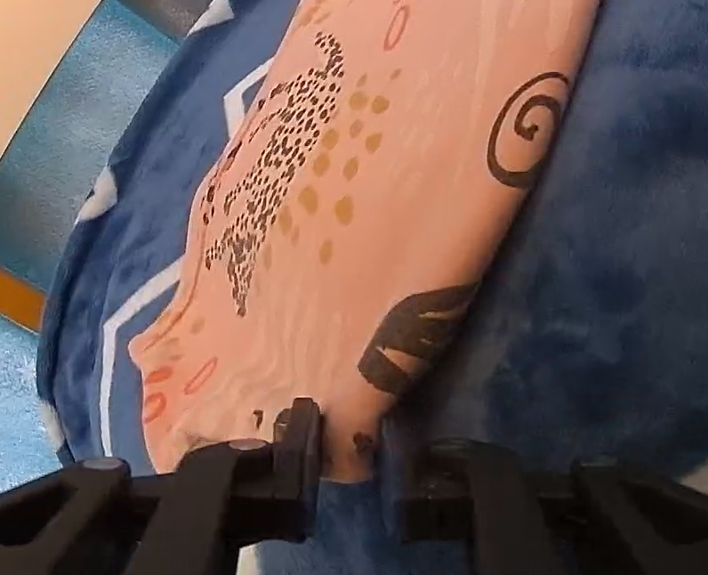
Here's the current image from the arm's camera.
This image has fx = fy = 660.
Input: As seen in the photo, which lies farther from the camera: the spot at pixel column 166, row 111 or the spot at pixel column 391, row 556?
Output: the spot at pixel column 166, row 111
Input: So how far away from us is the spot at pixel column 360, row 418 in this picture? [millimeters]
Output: 161 millimeters
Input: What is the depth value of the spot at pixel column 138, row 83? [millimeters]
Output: 501 millimeters
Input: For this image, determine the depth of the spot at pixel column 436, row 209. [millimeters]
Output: 176 millimeters
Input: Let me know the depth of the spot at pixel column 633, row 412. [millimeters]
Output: 133 millimeters
